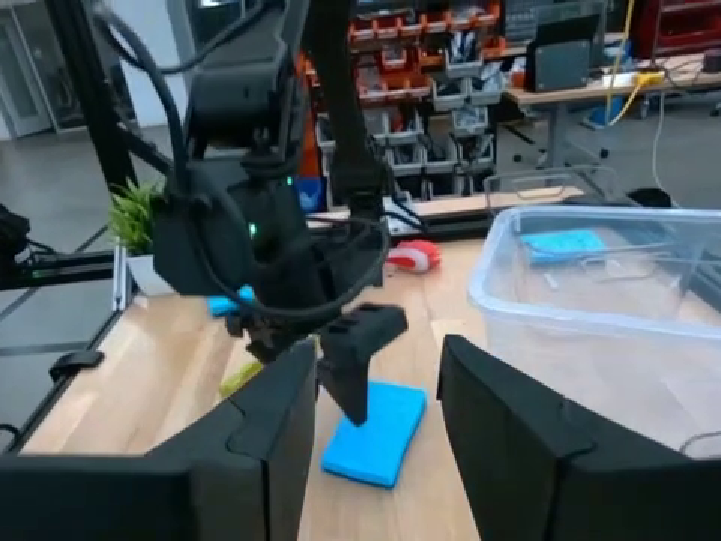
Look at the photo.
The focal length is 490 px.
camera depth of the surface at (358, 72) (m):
2.25
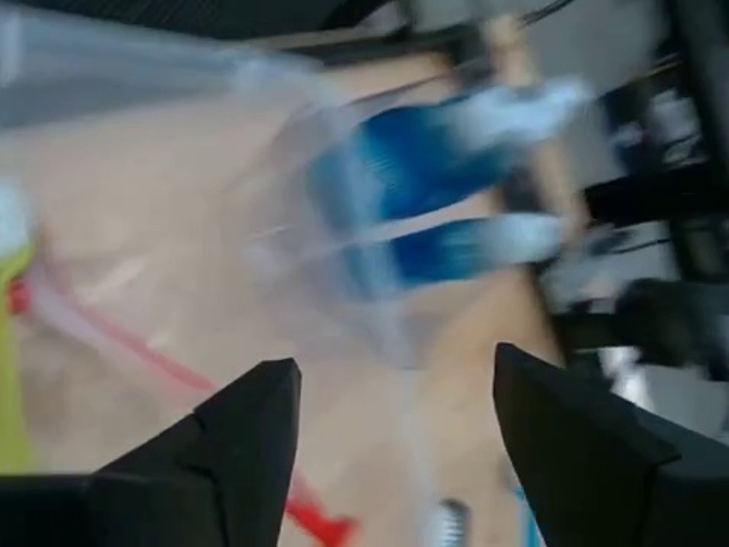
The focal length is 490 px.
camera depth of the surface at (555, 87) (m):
0.33
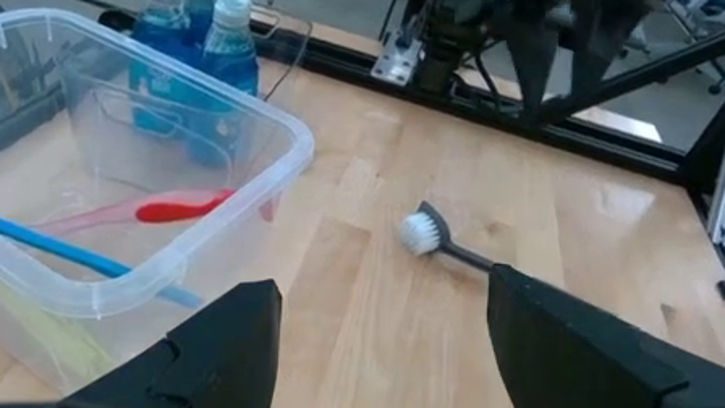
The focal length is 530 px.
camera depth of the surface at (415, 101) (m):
0.72
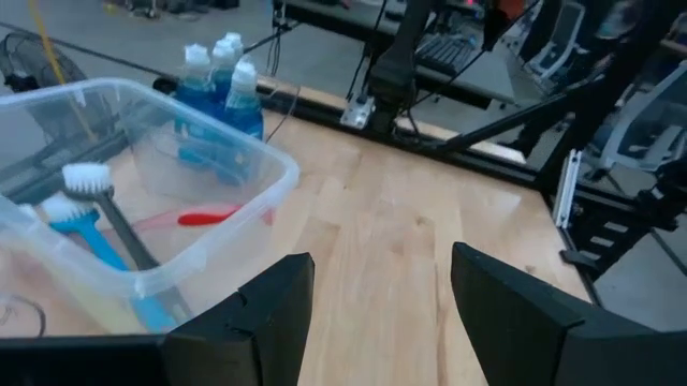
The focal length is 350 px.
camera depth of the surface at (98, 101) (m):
0.36
